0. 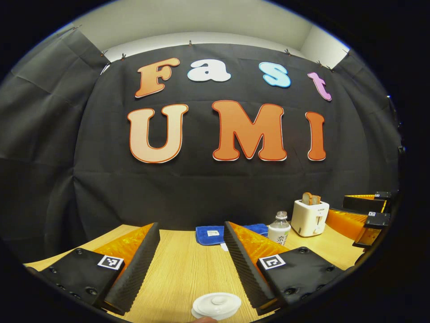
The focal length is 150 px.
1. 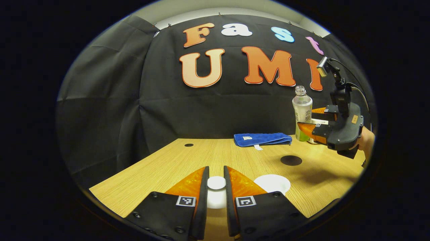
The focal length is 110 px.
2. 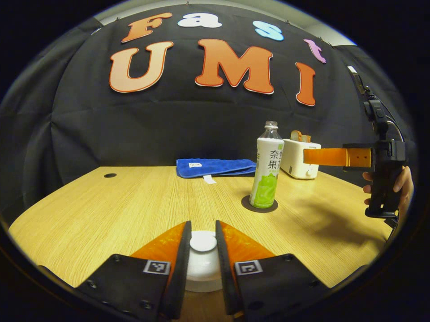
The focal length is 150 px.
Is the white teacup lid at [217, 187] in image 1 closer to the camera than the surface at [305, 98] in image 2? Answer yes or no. Yes.
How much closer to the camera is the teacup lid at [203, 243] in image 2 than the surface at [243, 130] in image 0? 55.0 centimetres.
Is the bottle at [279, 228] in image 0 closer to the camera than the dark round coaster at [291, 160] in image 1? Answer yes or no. Yes.
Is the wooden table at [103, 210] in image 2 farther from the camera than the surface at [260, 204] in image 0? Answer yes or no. No.
